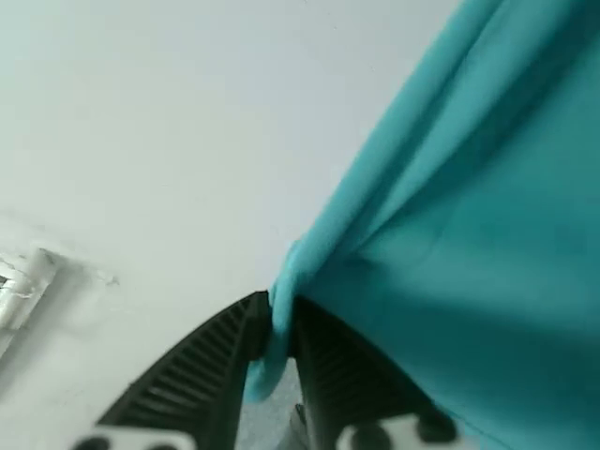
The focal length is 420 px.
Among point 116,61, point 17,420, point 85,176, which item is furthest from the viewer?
point 17,420

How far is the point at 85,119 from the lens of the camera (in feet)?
1.344

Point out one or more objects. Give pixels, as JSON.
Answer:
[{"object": "teal shirt", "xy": [450, 234]}]

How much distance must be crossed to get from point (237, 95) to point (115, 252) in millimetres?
223

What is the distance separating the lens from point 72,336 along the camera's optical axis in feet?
1.708

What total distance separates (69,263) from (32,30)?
0.238 meters

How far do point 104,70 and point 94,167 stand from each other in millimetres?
96

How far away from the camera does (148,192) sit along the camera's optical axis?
1.470 feet

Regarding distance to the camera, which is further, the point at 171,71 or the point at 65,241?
the point at 65,241

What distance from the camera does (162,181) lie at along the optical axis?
0.445 m

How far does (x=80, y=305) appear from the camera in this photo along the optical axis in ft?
1.644

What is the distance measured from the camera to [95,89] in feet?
1.310

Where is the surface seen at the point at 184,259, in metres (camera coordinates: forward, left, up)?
(0.490, 0.133, -0.038)

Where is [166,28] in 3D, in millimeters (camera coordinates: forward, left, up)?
(382, 119, 178)

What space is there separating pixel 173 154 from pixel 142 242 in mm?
110

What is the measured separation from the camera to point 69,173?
43.0 cm

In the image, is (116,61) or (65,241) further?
(65,241)

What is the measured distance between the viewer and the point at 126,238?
469 millimetres
